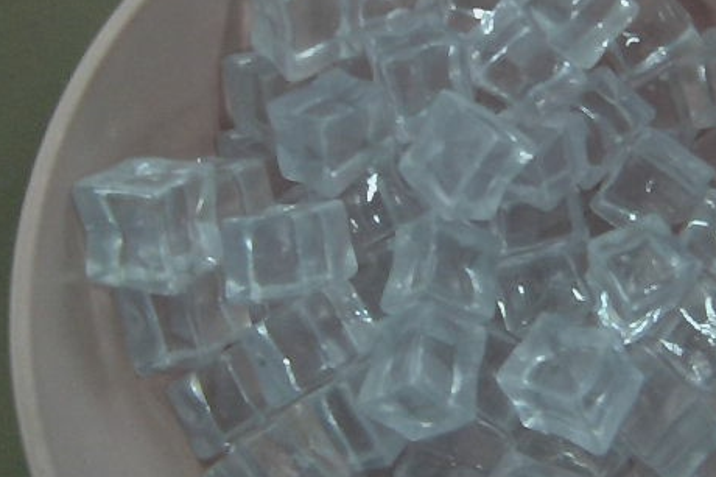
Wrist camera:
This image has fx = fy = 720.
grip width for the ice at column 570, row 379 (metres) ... 0.033
